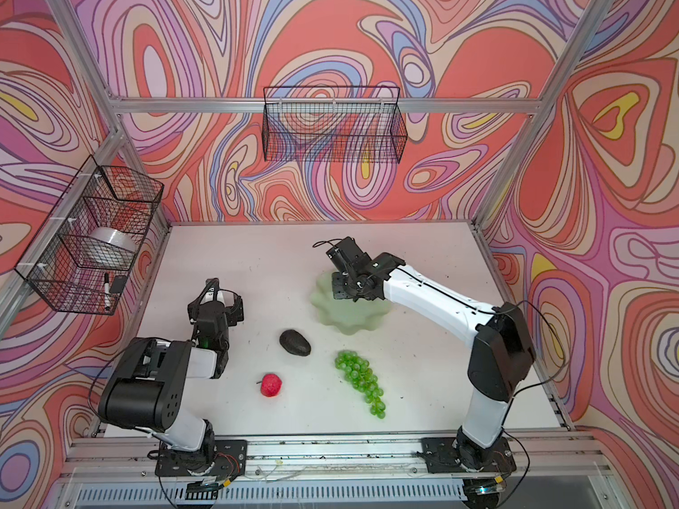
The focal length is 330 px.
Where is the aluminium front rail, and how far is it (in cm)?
(94, 456), 75.9 cm
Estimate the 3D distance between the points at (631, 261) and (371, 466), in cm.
70.6
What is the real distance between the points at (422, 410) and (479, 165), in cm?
80.1
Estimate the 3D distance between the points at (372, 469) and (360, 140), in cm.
89.5
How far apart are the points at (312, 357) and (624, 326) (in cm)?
70.4
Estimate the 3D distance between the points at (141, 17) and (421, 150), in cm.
83.7
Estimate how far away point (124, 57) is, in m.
0.839
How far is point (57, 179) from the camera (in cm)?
73.7
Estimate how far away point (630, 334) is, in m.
0.683
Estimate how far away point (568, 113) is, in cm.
85.4
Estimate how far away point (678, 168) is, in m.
0.596
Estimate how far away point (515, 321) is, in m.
0.488
